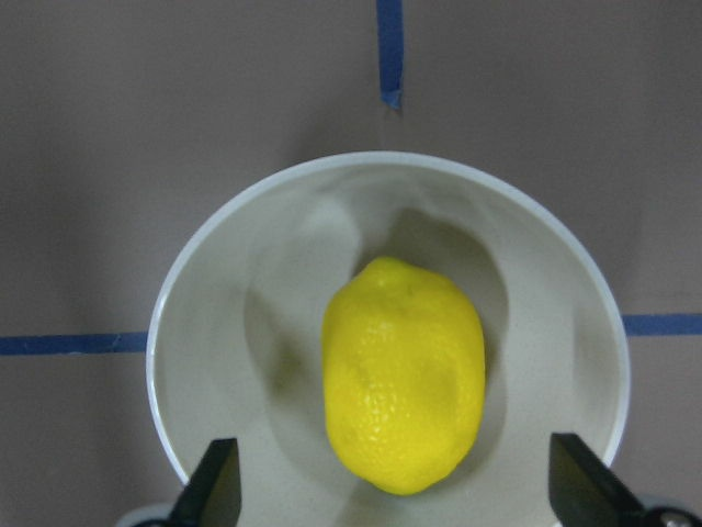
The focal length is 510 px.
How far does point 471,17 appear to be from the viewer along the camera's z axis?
194mm

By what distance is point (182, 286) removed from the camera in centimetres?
16.2

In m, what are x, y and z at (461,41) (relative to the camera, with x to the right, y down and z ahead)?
(0.042, -0.086, 0.197)

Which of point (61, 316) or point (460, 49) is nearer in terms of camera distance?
point (460, 49)

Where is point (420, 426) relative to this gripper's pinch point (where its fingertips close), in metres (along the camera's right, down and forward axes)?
(0.011, -0.003, 0.010)

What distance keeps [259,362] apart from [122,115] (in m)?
0.12

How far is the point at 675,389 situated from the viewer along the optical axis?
0.738ft

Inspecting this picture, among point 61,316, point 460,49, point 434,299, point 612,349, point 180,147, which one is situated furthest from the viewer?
point 61,316

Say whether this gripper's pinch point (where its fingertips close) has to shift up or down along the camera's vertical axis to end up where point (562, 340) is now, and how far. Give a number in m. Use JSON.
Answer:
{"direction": "up", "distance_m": 0.030}

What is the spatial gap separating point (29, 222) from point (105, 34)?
0.305 ft

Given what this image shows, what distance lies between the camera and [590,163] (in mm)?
204

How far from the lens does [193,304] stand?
0.17 m

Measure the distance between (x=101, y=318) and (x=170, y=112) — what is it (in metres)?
0.10

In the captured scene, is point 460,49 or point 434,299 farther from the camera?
point 460,49

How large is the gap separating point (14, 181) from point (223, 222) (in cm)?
14.2

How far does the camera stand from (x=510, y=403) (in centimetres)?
20.7

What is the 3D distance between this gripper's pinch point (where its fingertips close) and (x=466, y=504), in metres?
0.06

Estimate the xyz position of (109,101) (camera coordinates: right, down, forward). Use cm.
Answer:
(-10.4, -6.9, 21.7)

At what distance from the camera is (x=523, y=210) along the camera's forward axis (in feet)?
0.46

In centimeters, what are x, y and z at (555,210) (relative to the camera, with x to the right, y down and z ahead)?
(8.3, -2.2, 21.0)

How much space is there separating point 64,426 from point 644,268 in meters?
0.29

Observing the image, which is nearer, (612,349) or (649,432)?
(612,349)

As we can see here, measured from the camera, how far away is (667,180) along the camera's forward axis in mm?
203

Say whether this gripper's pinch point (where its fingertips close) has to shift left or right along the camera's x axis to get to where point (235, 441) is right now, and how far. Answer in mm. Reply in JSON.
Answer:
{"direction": "left", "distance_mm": 45}

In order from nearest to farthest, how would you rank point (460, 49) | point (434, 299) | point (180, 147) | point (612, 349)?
1. point (612, 349)
2. point (434, 299)
3. point (460, 49)
4. point (180, 147)

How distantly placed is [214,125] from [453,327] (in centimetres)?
12.9

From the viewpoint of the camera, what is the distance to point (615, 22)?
0.623 feet
